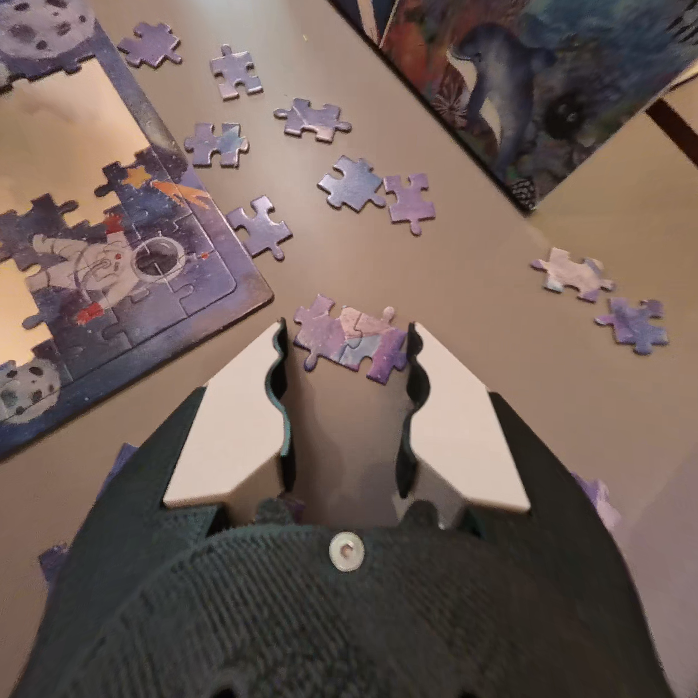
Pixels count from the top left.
Given 24 centimeters, is point column 335, row 455 nearer the camera than that?
Yep.

What's the distance from my viewpoint to point column 137, row 25? (in cm)
About 19.7 centimeters.

At what distance from the camera does point column 119, row 97 appear? (in cm)
About 18.5 centimeters.

The grey table at pixel column 502, row 342 — depth? (in cm)
About 16.4 centimeters.

Judging from the image, how far is the picture box at pixel column 529, row 94 from the grey table at pixel column 502, row 342? (in cm)
About 13.1 centimeters.

